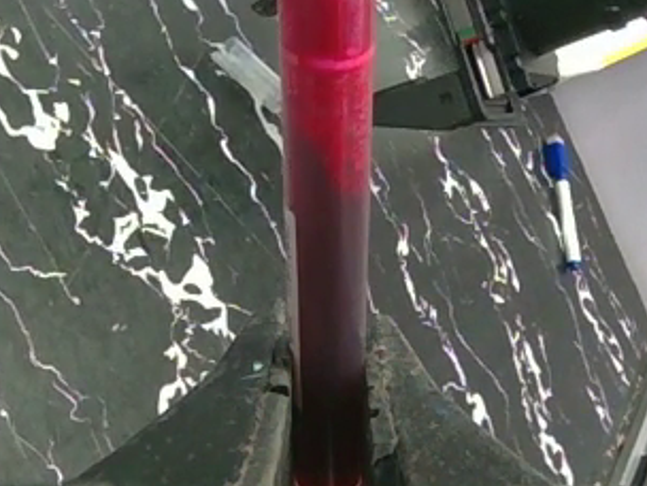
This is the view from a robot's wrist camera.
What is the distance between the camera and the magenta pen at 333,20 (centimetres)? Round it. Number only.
9

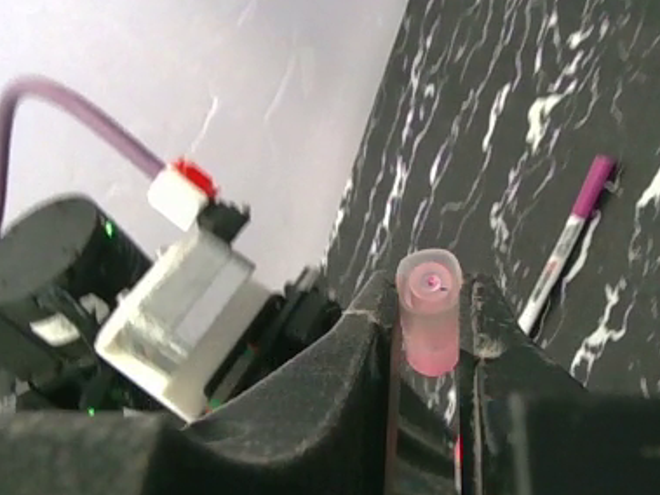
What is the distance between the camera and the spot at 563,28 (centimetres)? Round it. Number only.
51

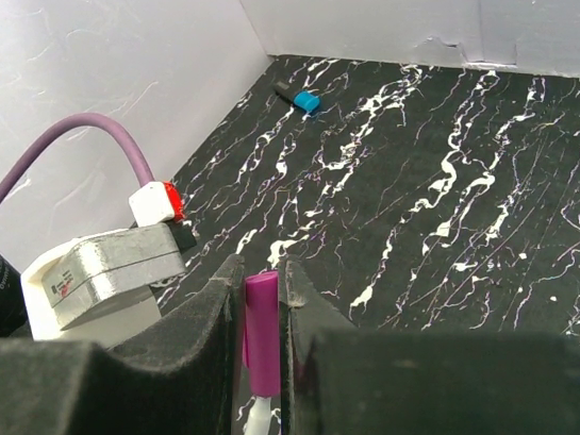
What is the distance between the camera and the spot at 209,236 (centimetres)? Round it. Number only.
61

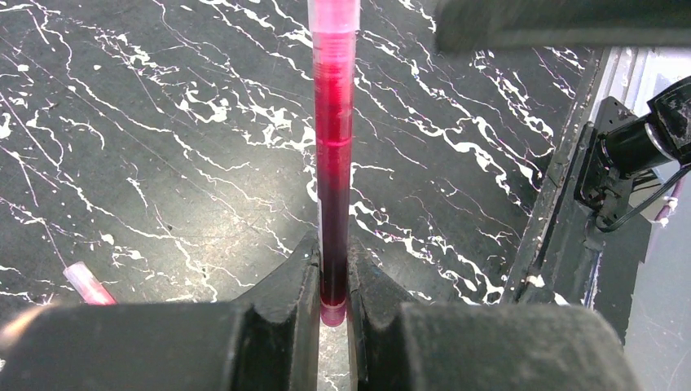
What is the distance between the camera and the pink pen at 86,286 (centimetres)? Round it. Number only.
23

